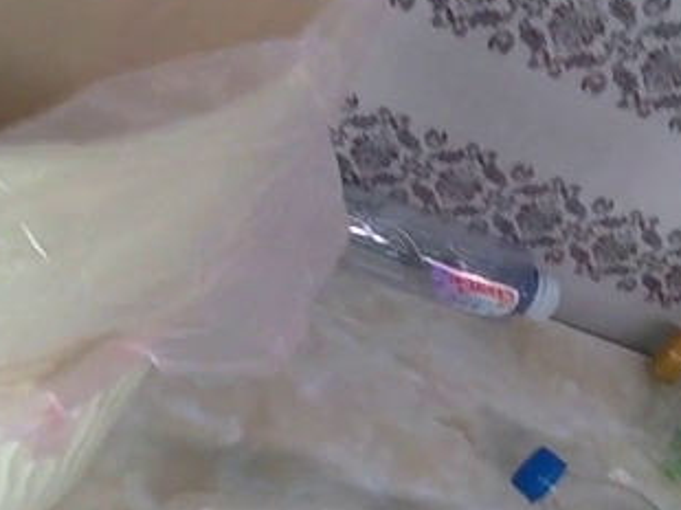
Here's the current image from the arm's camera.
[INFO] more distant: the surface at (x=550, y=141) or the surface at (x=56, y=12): the surface at (x=550, y=141)
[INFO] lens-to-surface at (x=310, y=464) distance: 48.2 centimeters
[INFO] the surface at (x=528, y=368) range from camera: 58.7 centimeters
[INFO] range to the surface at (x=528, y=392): 57.4 centimeters
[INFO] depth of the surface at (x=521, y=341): 60.0 centimeters
